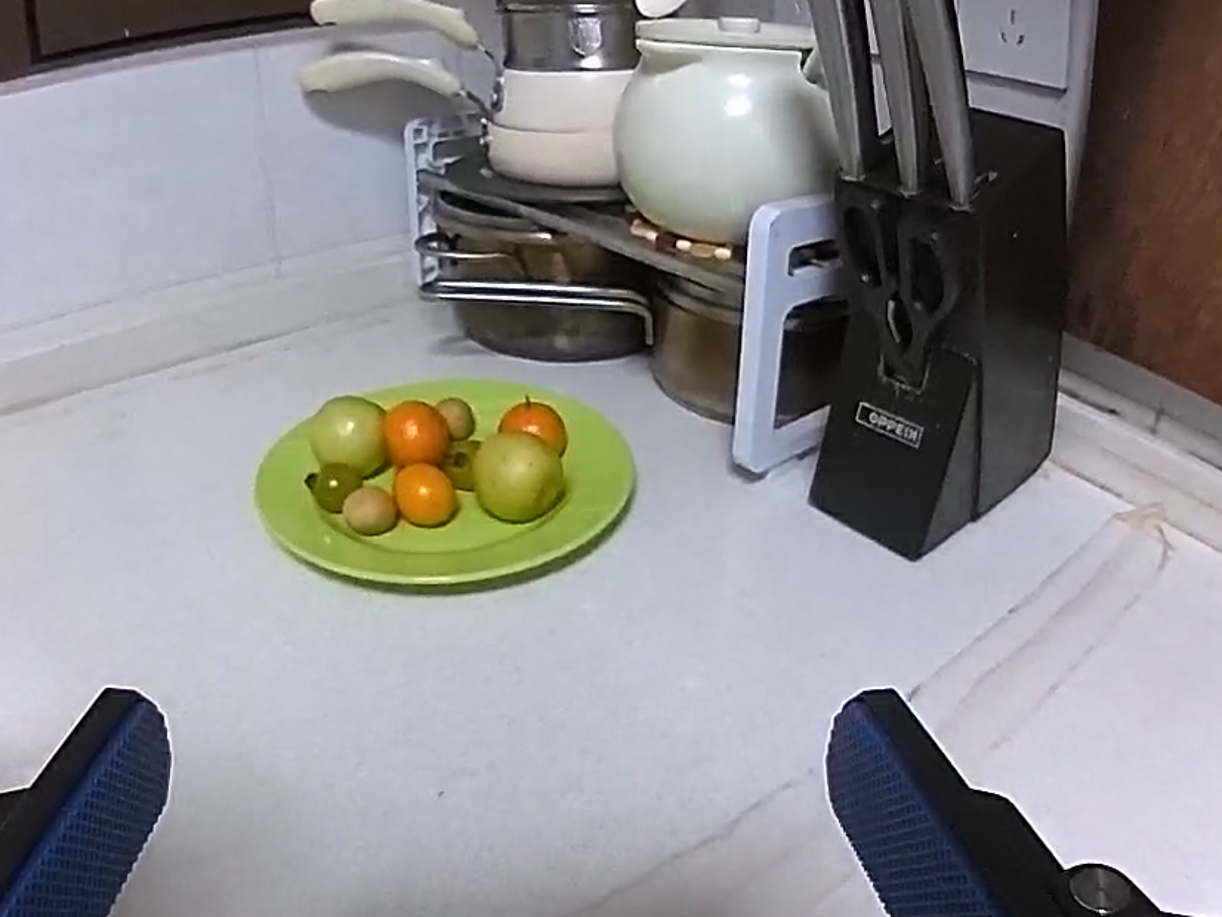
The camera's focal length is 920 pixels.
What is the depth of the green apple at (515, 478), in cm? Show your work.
Physical span ≈ 4.8 cm
Opposite edges: (474, 478), (564, 478)
Span in pixels = 564 − 474 = 90 px
Distance from the camera = focal length × physical span / span in pixels = 920 × 4.8 / 90 = 49.1 cm
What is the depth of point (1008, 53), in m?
0.484
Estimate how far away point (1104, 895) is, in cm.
6.6
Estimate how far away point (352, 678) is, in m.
0.402
